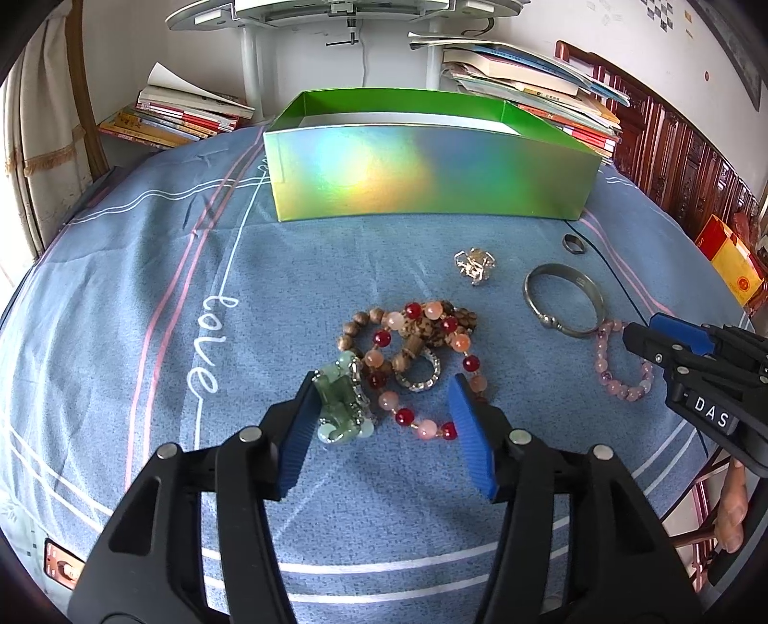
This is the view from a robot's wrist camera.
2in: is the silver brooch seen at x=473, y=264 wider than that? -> No
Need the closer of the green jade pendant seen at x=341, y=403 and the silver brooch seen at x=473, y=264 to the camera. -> The green jade pendant, it seems.
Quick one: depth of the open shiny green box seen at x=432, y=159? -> Roughly 18cm.
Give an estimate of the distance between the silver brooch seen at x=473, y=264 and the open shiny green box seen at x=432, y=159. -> Roughly 8cm in a straight line.
